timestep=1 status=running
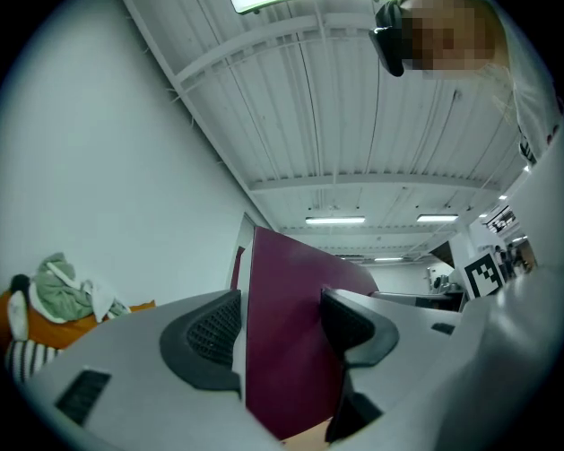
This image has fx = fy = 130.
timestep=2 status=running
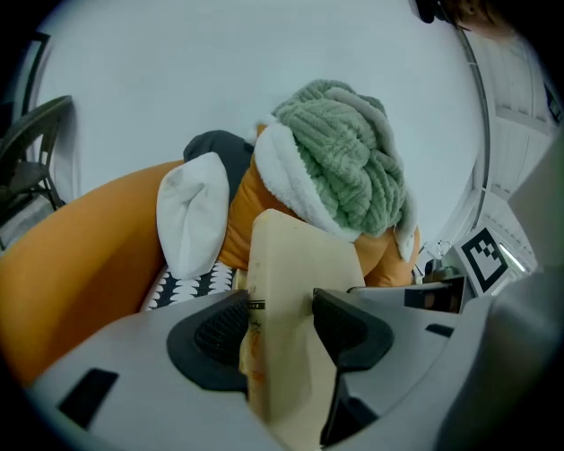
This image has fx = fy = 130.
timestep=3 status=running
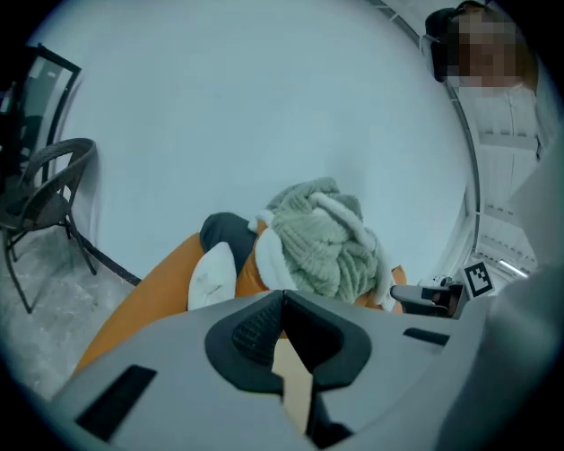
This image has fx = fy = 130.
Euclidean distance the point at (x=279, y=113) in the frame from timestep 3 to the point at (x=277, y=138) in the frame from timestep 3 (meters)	0.10
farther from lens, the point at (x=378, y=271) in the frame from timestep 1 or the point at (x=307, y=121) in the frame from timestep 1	point at (x=378, y=271) in the frame from timestep 1
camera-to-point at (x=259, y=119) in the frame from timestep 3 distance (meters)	0.43
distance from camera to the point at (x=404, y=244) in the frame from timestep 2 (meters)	0.43
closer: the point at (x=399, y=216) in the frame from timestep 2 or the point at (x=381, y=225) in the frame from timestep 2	point at (x=381, y=225) in the frame from timestep 2
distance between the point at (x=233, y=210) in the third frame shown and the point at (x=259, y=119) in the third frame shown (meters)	0.37
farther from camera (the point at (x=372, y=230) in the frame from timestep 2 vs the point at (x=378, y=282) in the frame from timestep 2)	point at (x=378, y=282) in the frame from timestep 2
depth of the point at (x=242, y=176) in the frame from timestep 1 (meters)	2.10
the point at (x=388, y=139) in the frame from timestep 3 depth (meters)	0.54
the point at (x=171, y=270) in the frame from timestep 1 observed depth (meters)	1.16
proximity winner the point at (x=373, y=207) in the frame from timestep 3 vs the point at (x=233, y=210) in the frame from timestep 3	point at (x=233, y=210) in the frame from timestep 3
